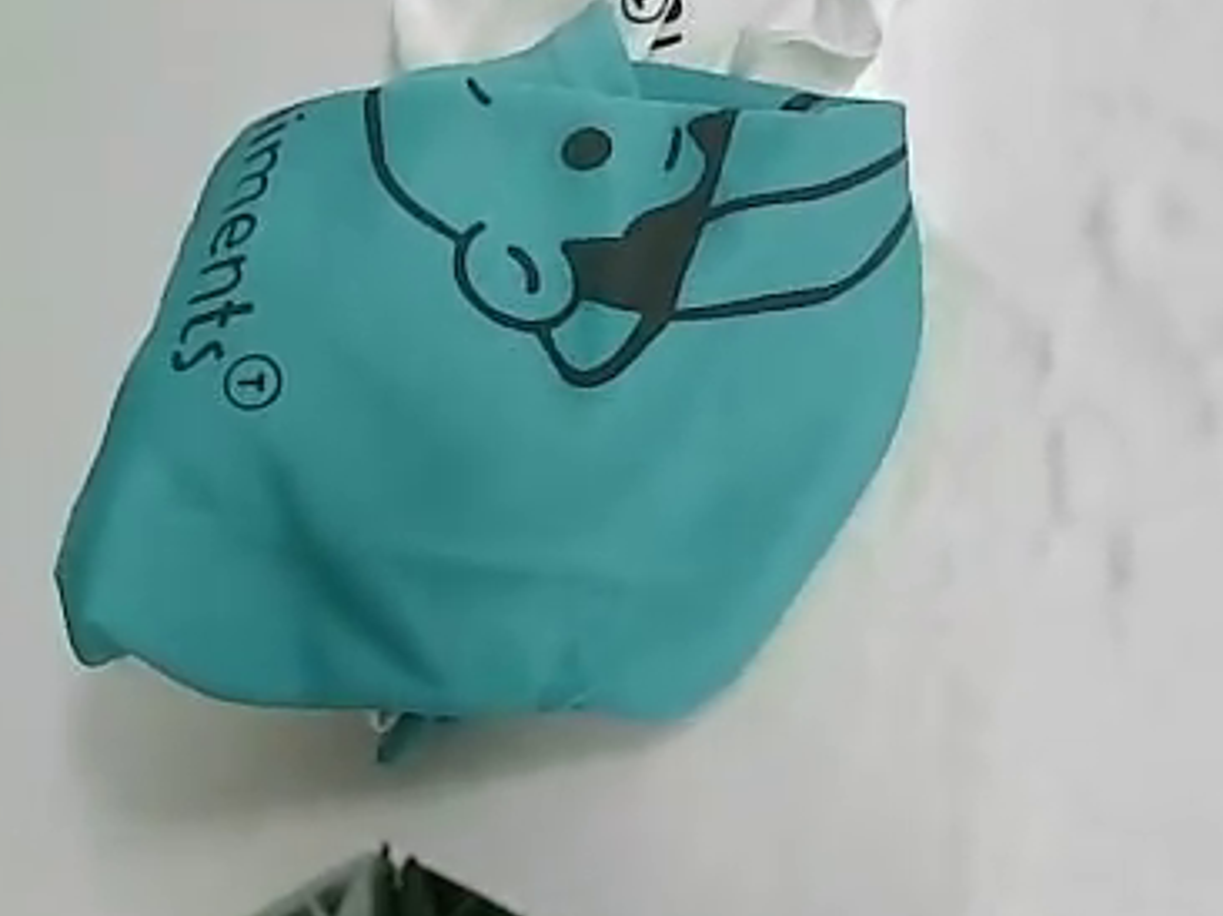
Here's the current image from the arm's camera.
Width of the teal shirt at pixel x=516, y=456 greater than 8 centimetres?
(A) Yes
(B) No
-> (A) Yes
